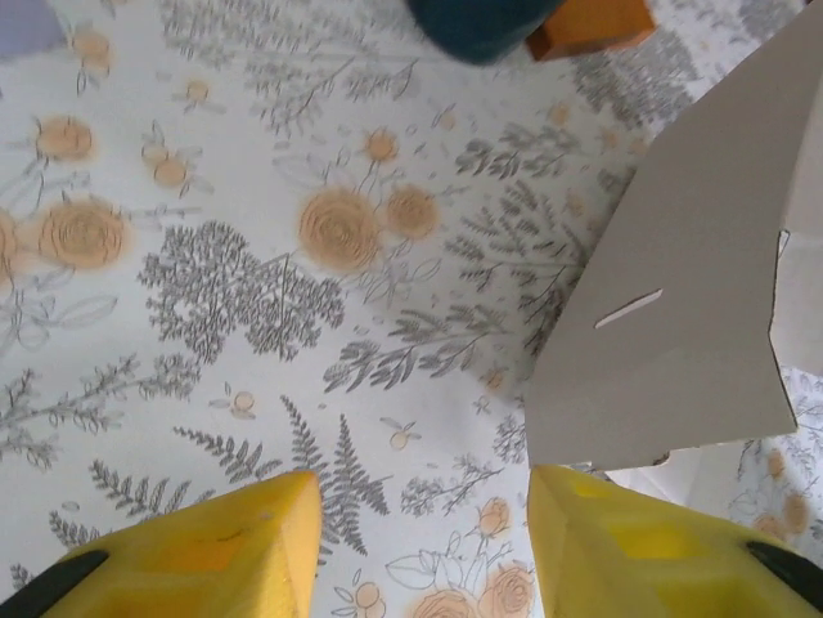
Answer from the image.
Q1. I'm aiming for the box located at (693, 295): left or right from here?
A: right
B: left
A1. A

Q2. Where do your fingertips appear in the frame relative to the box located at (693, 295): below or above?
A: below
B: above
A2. A

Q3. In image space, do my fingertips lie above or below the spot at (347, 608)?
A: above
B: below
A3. A

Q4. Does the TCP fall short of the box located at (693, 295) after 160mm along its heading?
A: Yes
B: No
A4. B

